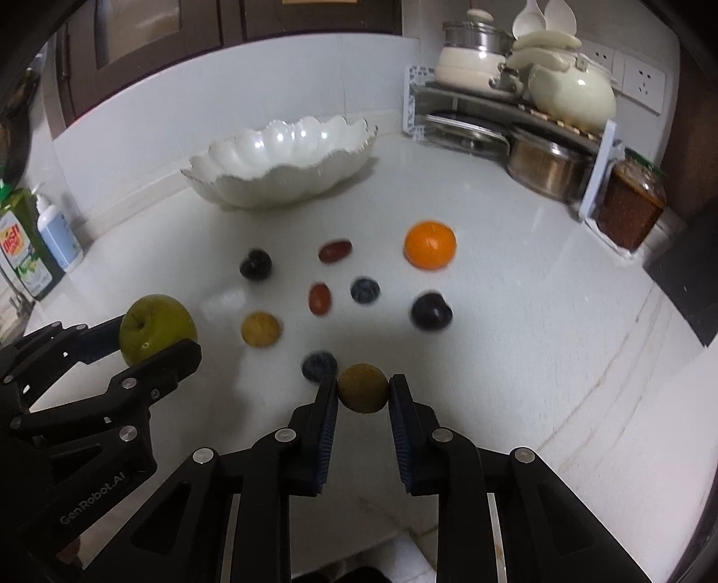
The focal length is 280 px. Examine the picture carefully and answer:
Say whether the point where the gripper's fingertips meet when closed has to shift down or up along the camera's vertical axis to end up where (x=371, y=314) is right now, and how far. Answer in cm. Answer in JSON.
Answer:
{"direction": "up", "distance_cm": 3.2}

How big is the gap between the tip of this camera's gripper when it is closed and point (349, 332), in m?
0.073

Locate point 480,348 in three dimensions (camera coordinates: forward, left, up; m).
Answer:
(0.186, -0.085, -0.029)

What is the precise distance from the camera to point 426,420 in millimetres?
82

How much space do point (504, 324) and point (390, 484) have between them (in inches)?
5.73

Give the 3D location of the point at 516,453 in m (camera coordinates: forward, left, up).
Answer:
(0.062, -0.044, -0.041)

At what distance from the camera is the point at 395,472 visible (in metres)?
0.135

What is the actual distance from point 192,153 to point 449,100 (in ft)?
1.881

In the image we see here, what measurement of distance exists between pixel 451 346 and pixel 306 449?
143 mm

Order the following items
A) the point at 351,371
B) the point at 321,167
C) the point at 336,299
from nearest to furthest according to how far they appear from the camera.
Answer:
the point at 351,371 < the point at 336,299 < the point at 321,167

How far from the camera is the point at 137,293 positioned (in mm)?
236

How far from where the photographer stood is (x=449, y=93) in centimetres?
35.4

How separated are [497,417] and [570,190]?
40.3 centimetres

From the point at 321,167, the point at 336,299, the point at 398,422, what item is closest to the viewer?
the point at 398,422

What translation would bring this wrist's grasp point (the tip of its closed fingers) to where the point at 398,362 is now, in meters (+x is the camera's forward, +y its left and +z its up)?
(0.053, -0.023, 0.001)

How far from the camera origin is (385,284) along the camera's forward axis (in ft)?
0.748

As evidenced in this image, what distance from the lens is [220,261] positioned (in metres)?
0.259

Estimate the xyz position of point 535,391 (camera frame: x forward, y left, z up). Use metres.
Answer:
(0.160, -0.120, -0.058)

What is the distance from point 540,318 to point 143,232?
1.734 ft

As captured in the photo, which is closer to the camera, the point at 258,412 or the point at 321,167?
the point at 258,412

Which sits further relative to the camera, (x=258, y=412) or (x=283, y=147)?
(x=283, y=147)

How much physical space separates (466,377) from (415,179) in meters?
0.302

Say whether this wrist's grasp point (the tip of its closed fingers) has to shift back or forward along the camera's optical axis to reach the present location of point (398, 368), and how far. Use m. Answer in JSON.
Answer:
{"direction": "forward", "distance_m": 0.050}

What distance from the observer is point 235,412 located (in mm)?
159

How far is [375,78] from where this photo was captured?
432mm

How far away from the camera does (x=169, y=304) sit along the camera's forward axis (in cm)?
11.8

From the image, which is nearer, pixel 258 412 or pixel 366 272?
pixel 258 412
